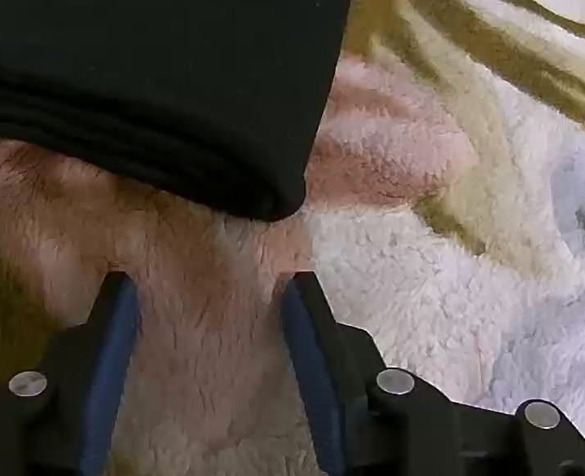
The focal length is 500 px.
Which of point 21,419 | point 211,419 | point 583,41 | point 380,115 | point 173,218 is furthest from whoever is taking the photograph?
point 583,41

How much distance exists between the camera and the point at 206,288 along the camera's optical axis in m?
0.12

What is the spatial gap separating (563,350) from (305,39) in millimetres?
113

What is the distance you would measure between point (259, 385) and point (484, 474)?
55 millimetres

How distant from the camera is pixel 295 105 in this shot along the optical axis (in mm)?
124

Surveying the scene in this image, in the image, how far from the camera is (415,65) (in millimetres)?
175

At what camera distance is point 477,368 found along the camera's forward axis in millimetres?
117

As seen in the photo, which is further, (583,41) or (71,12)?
(583,41)

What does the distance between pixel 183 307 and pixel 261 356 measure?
22 mm

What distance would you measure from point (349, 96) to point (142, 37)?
0.233 feet

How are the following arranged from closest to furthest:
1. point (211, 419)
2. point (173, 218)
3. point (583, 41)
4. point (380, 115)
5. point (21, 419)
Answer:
point (21, 419) < point (211, 419) < point (173, 218) < point (380, 115) < point (583, 41)

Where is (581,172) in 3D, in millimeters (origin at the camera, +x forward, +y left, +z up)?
(152, -101, 18)

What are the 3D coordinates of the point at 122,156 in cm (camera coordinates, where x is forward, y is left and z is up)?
(13.0, 4.6, 2.2)

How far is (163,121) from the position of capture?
0.379 feet

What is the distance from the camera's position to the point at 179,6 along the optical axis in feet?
0.44

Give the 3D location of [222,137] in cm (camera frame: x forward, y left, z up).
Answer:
(11.4, 1.6, 2.3)

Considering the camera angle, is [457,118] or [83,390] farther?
[457,118]

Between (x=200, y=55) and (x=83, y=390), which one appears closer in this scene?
(x=83, y=390)

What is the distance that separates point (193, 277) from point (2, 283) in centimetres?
5.0

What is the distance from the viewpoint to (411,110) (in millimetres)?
161

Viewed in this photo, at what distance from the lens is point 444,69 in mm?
176

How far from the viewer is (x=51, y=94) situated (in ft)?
0.39

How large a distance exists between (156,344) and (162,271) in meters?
0.02
